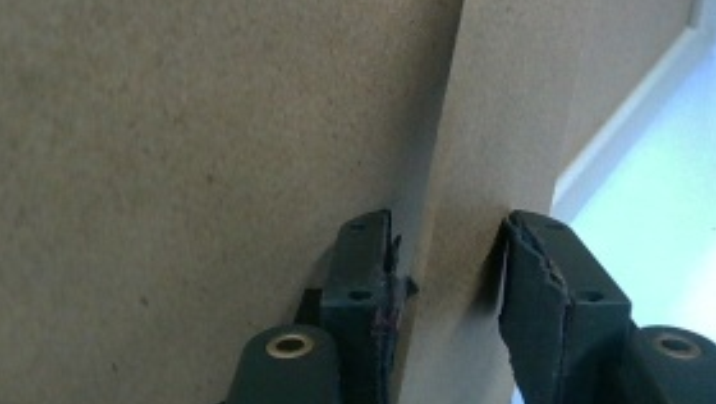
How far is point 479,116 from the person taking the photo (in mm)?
92

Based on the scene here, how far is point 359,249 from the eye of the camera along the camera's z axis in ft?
0.298

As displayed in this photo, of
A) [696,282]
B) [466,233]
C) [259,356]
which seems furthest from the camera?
[696,282]

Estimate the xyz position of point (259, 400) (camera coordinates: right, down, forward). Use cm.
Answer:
(-1.1, 2.2, 6.0)

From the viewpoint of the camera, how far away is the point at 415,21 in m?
0.110

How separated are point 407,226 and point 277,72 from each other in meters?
0.041

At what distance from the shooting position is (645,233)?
18.4 centimetres

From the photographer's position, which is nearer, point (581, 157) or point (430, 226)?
point (430, 226)

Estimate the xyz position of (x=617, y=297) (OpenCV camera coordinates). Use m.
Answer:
(0.035, 0.013, 0.072)

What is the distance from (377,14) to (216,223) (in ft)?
0.166

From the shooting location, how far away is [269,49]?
10.5cm

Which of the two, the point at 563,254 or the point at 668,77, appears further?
the point at 668,77

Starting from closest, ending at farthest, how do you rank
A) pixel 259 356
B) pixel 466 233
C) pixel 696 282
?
pixel 259 356
pixel 466 233
pixel 696 282

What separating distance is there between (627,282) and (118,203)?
0.506 ft

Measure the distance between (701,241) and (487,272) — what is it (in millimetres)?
118

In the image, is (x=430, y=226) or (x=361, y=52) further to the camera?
(x=361, y=52)

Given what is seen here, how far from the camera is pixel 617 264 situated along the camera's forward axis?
181 mm

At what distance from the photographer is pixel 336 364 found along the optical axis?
0.218ft

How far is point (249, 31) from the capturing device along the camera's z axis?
104mm

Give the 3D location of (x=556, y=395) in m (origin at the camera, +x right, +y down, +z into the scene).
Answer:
(0.028, 0.027, 0.075)

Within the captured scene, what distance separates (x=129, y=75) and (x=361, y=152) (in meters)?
0.044

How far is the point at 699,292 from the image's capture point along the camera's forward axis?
0.172 m
